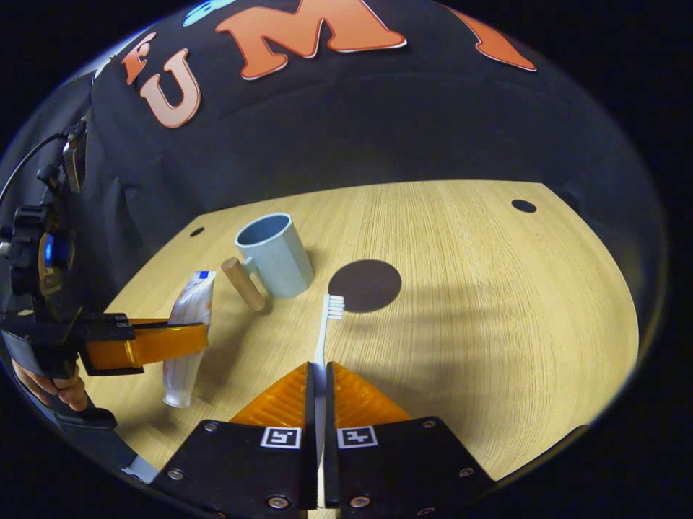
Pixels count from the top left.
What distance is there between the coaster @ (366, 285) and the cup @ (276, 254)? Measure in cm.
11.8 centimeters
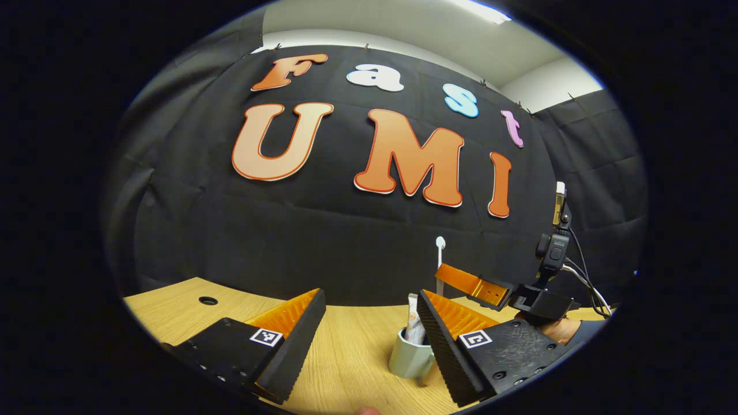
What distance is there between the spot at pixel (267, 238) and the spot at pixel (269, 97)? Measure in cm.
55.8 centimeters
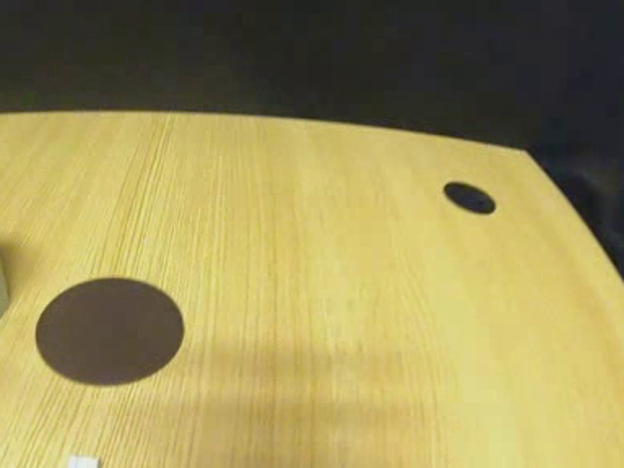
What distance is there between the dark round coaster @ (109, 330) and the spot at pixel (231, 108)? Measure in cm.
35.5 centimeters
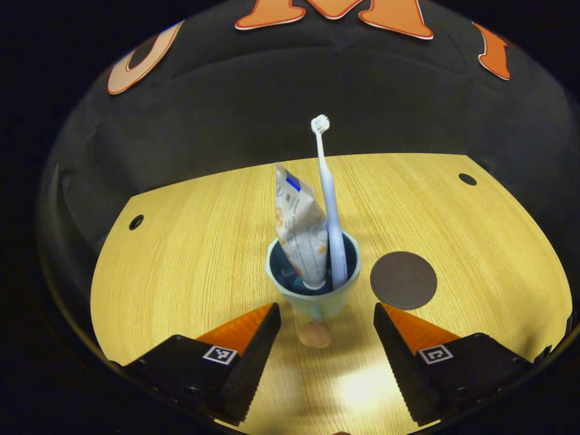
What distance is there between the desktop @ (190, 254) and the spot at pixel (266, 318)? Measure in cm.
21.6 centimeters
